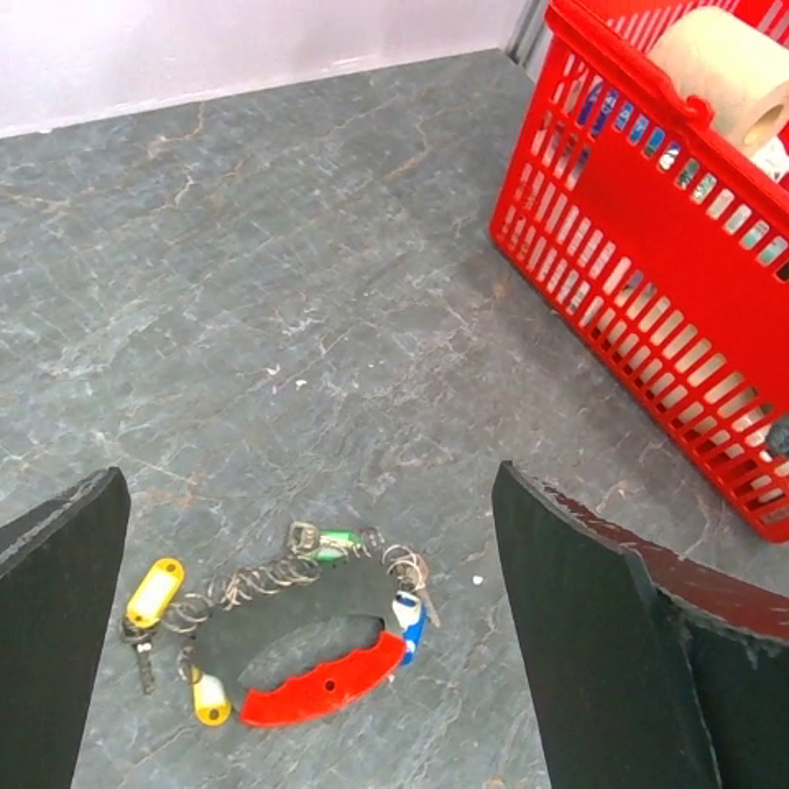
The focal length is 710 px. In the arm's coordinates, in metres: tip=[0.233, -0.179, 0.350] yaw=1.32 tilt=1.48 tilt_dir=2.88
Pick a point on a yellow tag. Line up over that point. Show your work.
Yellow tag: pixel (161, 582)
Spot straight below the gripper: (219, 740)
Gap right in the picture ≈ -0.045 m
Gap up in the picture ≈ 0.093 m
Picture right, in the arm's axes = (cos(yaw), sin(yaw)) = (cos(1.32), sin(1.32)) = (0.248, 0.969)
Picture up, in the arm's axes = (-sin(yaw), cos(yaw)) = (-0.969, 0.248)
Move = gap right * picture right + gap up * picture up = -0.045 * (0.248, 0.969) + 0.093 * (-0.969, 0.248) = (-0.101, -0.021) m
Target = tip + move = (0.233, -0.179) + (-0.101, -0.021) = (0.132, -0.200) m
Distance to move = sqrt((-0.101)^2 + (-0.021)^2) = 0.103 m
Lined up before moving (within 0.02 m)? 0.103 >= 0.02, so no
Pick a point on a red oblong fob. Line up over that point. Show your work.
Red oblong fob: pixel (321, 691)
Spot straight below the gripper: (219, 740)
Gap right in the picture ≈ 0.061 m
Gap up in the picture ≈ 0.028 m
Picture right, in the arm's axes = (cos(yaw), sin(yaw)) = (cos(1.32), sin(1.32)) = (0.248, 0.969)
Picture up, in the arm's axes = (-sin(yaw), cos(yaw)) = (-0.969, 0.248)
Move = gap right * picture right + gap up * picture up = 0.061 * (0.248, 0.969) + 0.028 * (-0.969, 0.248) = (-0.012, 0.066) m
Target = tip + move = (0.233, -0.179) + (-0.012, 0.066) = (0.221, -0.113) m
Distance to move = sqrt((-0.012)^2 + 0.066^2) = 0.067 m
Lined up before moving (within 0.02 m)? 0.067 >= 0.02, so no
